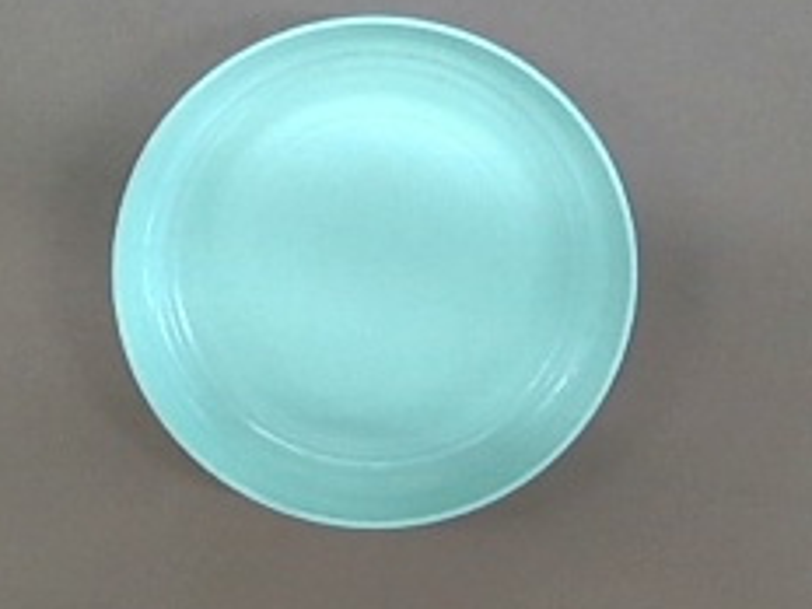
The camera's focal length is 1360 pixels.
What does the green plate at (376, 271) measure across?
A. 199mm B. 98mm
A
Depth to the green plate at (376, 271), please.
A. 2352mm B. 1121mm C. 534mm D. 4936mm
C
